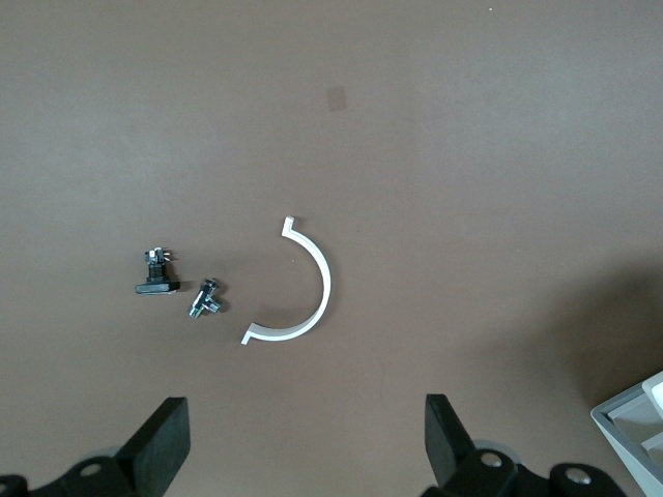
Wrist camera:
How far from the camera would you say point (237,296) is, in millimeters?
The camera is 576 millimeters from point (237,296).
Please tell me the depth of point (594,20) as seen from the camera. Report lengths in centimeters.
Roughly 47.8 centimeters.
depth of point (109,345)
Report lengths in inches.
Looks like 23.8 inches.
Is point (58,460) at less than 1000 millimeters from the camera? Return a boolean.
True
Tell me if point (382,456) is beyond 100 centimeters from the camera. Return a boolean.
False
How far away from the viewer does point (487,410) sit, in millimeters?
It's roughly 584 millimeters from the lens.
